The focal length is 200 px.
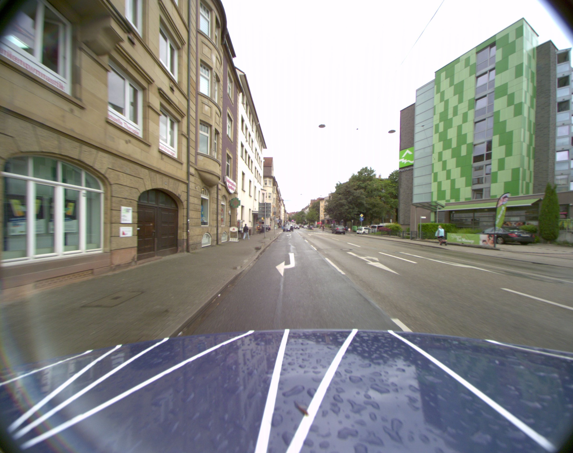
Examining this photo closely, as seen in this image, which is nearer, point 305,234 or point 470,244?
point 470,244

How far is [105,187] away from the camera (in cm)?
556

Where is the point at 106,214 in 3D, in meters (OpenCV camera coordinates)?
(-5.07, -0.41, 5.64)

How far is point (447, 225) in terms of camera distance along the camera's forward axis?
73.6 ft

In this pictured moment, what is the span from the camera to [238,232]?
19.6 metres

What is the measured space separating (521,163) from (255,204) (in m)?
29.7

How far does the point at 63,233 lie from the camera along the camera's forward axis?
5048mm

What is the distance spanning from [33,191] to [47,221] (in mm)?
732

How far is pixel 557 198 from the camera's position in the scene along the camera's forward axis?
1626cm

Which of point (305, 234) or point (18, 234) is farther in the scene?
point (305, 234)

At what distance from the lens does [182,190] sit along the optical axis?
946 cm

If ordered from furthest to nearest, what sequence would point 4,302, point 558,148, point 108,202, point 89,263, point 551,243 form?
point 558,148 → point 551,243 → point 108,202 → point 89,263 → point 4,302

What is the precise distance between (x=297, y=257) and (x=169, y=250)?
5989 mm

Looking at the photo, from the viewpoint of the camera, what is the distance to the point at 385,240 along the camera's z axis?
22717mm

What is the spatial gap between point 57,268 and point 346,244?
50.1 ft

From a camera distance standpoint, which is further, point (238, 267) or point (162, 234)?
point (162, 234)

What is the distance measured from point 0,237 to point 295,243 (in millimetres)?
15471

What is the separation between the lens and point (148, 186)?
23.7 ft

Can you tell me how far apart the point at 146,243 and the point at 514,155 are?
32470 mm

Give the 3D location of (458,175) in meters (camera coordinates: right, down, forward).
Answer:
(21.19, -6.62, 24.96)

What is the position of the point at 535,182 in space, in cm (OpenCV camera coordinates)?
(2680, -498, 2176)

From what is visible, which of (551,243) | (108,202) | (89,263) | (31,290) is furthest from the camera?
(551,243)

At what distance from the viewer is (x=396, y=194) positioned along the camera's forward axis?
67250 millimetres
